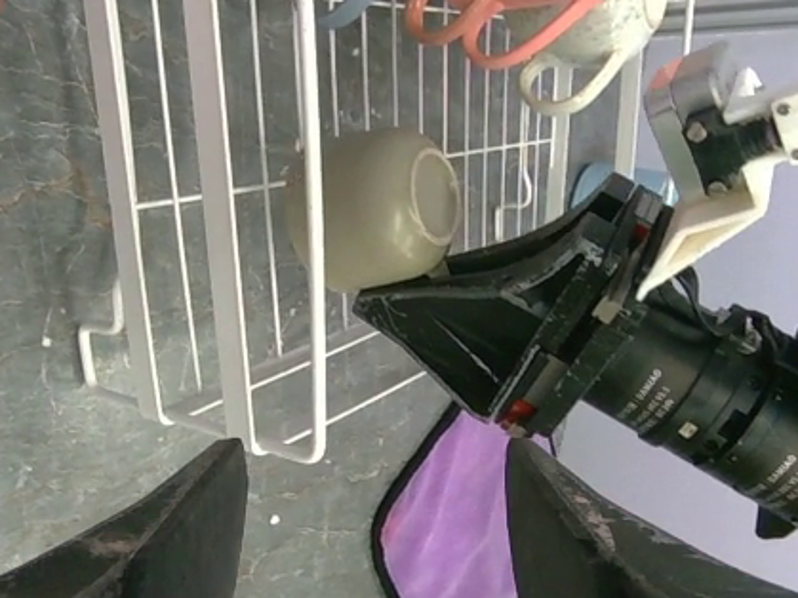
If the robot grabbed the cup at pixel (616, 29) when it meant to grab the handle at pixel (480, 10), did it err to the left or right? right
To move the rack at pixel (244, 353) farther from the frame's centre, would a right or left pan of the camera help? right
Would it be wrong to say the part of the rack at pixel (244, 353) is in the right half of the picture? yes
